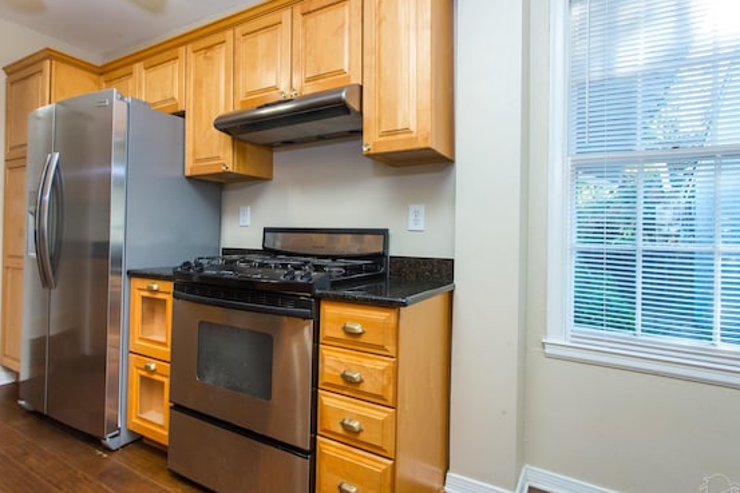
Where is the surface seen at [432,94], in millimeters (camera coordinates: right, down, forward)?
(260, -641, 1609)

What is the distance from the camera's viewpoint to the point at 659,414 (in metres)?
1.67

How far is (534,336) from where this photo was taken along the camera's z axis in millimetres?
1861

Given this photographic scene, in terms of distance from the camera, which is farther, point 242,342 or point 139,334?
point 139,334

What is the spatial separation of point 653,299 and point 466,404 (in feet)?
2.97

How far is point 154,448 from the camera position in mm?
2008

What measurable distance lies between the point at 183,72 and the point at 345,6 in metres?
1.19

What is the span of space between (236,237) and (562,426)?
7.04 feet

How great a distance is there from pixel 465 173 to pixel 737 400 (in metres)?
1.33

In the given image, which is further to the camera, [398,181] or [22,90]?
[22,90]

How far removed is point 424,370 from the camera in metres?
1.56

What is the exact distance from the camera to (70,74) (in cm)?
259

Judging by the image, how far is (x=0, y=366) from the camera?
8.94ft

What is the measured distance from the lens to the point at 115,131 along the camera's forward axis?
6.29 ft

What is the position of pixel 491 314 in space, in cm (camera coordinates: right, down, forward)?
(52, 29, 171)

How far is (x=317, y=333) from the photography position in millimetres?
1452

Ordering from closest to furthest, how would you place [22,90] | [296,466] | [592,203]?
[296,466] → [592,203] → [22,90]

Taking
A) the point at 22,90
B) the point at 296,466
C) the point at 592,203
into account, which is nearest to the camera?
the point at 296,466

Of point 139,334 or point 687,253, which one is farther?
point 139,334

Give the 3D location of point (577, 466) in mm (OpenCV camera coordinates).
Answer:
(913, 976, 1798)

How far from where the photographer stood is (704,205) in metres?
1.61

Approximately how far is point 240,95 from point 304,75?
0.46 m

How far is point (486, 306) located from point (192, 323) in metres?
1.33
